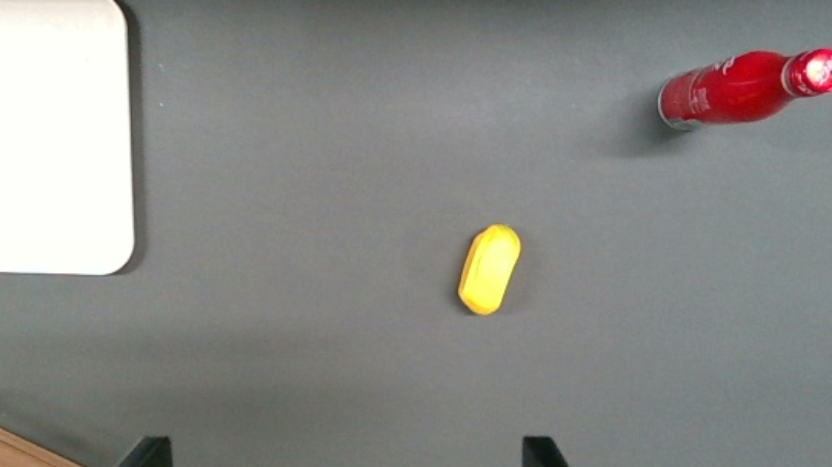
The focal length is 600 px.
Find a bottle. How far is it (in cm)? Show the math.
Position in the image: (748, 86)
Edges: (741, 54), (763, 118)
Size in pixels = sqrt((763 - 741)^2 + (118 - 54)^2) = 68 px
Physical size: about 4.9 cm
Distance from the camera = focal length * physical size / size in pixels = 600 * 4.9 / 68 = 43.2 cm
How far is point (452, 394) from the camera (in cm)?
58.2
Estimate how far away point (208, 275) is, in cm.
57.3
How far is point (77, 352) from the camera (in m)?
0.586
